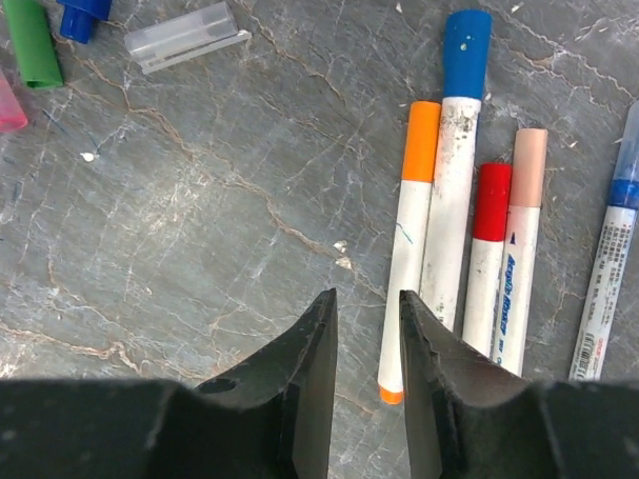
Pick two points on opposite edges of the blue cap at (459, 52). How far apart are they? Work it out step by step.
Real size ~ 1.5 cm
Edges: (444, 51), (486, 55)
Size in pixels = sqrt((486 - 444)**2 + (55 - 51)**2) = 42 px
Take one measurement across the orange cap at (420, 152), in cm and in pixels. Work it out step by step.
Real size ~ 3.0 cm
Edges: (417, 180), (426, 101)
Size in pixels = sqrt((426 - 417)**2 + (180 - 101)**2) = 80 px
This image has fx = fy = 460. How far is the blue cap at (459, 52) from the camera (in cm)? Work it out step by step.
Depth = focal length * real size / size in pixels = 460 * 1.5 / 42 = 16.4 cm
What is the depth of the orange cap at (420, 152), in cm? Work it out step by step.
Depth = focal length * real size / size in pixels = 460 * 3.0 / 80 = 17.2 cm
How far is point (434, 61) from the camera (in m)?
0.18
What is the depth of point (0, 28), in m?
0.17
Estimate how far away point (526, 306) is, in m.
0.19
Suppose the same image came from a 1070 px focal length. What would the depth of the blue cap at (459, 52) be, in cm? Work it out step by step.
Depth = focal length * real size / size in pixels = 1070 * 1.5 / 42 = 38.2 cm
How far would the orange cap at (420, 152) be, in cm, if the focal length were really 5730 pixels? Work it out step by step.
Depth = focal length * real size / size in pixels = 5730 * 3.0 / 80 = 214.9 cm
